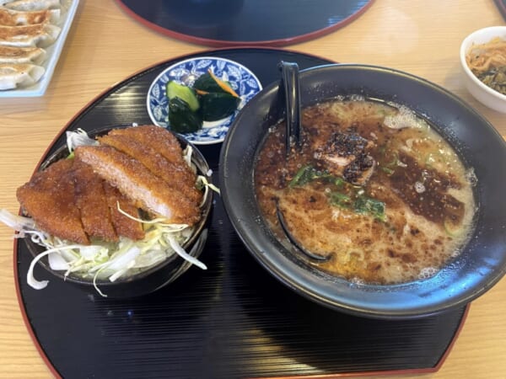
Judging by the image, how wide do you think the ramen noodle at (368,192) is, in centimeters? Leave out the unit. 16.1
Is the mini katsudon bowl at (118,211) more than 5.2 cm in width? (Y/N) Y
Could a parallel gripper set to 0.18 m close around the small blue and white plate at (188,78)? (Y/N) Y
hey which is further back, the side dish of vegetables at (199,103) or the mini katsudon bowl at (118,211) side dish of vegetables
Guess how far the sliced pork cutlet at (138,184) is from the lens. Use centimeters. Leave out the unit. 36.5
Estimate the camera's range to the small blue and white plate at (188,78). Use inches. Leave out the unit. 20.2
